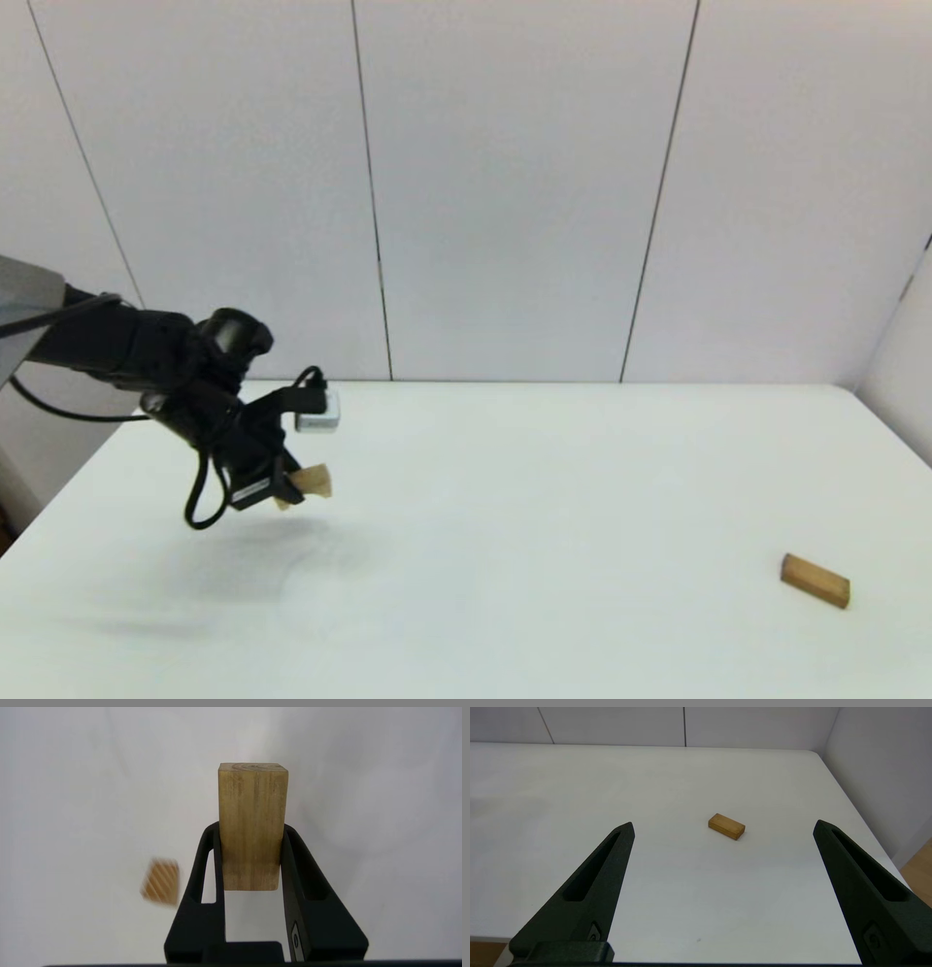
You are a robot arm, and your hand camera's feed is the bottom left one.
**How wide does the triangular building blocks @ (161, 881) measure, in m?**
0.036 m

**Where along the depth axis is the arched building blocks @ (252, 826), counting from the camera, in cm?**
10.6 cm

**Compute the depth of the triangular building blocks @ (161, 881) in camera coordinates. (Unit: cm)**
22.3 cm

